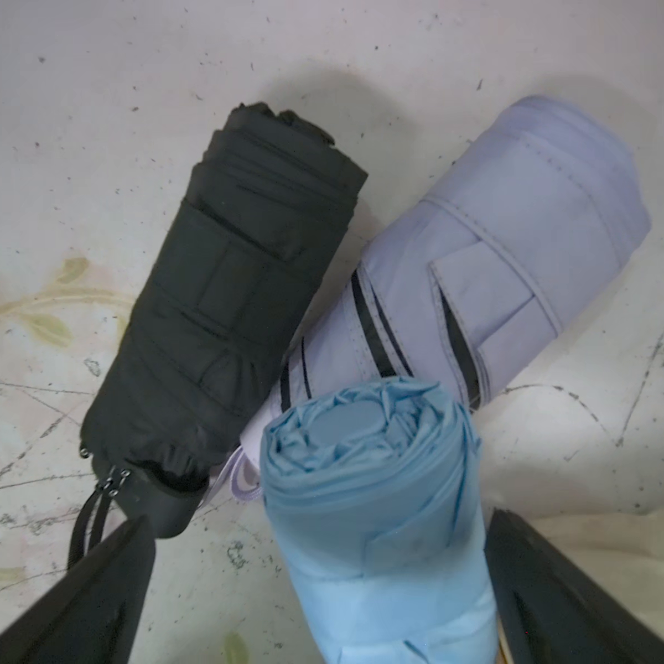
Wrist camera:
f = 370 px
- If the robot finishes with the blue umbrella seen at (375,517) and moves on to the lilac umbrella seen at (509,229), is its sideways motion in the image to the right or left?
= right
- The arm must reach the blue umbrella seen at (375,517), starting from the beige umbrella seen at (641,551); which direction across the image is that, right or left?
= left
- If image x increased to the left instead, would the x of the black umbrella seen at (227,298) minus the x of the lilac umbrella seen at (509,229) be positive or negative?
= positive
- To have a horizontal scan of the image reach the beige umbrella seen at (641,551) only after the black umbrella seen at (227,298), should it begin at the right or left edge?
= left
